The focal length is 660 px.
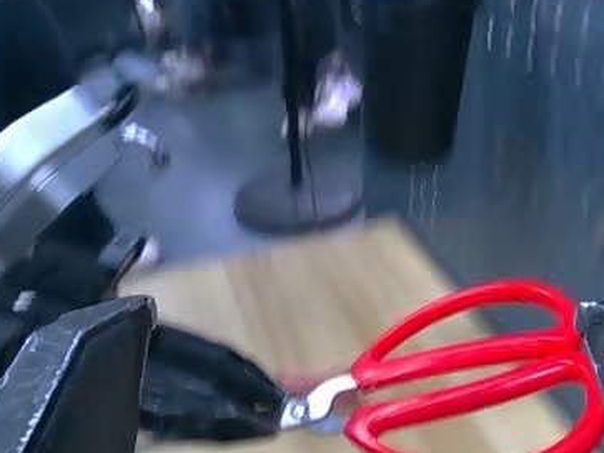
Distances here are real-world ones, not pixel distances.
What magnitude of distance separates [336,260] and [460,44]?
0.281 metres

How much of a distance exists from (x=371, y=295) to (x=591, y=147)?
25.1 cm

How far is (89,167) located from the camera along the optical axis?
20.1cm

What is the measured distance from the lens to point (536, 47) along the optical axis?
1.320 feet

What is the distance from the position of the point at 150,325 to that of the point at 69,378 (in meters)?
0.035

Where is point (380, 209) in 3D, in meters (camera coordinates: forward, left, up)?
(0.726, -0.087, 0.019)

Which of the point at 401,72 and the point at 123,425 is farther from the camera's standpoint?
the point at 401,72

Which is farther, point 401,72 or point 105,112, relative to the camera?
point 401,72

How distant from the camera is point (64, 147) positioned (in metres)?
0.192

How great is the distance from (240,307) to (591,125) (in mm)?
322

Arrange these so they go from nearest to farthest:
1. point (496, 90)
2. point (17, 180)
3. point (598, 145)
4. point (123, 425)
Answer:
1. point (123, 425)
2. point (17, 180)
3. point (598, 145)
4. point (496, 90)

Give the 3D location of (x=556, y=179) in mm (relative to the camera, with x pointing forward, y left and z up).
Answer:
(405, -159, 30)

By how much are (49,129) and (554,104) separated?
30.8cm

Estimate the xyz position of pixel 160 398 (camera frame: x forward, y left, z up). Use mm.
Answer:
(213, 46, -56)

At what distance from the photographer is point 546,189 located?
0.416 meters

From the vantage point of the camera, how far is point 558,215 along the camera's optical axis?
1.341 feet

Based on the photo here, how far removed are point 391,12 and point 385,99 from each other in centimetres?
5.4

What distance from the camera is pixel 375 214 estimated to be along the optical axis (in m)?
0.746

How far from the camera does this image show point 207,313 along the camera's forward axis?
0.564 metres

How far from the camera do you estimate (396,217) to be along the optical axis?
2.227ft

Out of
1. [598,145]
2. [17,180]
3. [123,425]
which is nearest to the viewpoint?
[123,425]

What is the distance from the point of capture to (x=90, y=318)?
88 millimetres

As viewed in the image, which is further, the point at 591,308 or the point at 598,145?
the point at 598,145
